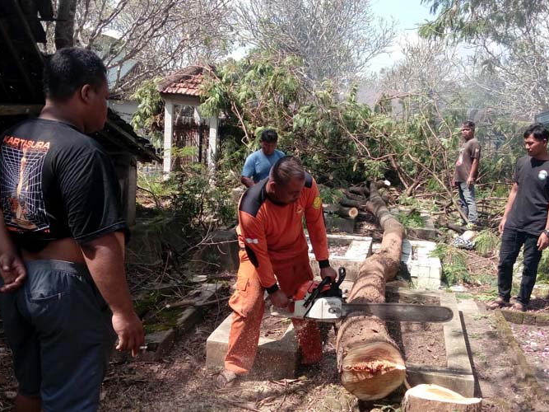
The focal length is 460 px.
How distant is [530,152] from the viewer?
457 centimetres

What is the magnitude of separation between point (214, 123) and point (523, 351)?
29.2 feet

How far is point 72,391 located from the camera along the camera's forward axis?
1854 mm

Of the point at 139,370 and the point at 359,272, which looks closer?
the point at 139,370

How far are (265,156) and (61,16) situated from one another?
2910 millimetres

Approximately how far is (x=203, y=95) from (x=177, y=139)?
181 cm

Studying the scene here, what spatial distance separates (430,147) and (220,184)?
15.4 ft

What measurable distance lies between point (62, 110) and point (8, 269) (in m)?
0.67

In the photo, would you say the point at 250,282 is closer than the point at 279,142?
Yes

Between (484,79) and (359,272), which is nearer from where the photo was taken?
(359,272)

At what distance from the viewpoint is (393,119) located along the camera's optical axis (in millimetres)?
11309

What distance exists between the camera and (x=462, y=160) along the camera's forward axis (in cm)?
784

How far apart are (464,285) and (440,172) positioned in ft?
15.8

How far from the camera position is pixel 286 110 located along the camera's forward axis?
10895 mm

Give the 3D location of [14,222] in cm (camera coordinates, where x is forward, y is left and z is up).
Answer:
(192, 107, -7)

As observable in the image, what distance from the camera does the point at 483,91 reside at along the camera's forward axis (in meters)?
23.4

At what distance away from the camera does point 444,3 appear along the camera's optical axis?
615 inches

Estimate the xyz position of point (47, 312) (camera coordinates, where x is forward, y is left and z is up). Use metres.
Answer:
(1.84, 0.90, -0.42)

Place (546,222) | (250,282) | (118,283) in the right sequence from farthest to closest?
(546,222) → (250,282) → (118,283)

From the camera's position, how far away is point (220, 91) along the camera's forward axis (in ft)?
35.3

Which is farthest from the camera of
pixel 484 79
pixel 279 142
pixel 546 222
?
pixel 484 79

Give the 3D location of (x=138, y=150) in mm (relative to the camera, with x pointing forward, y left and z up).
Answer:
(6535, 1914, 784)

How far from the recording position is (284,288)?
3.56m
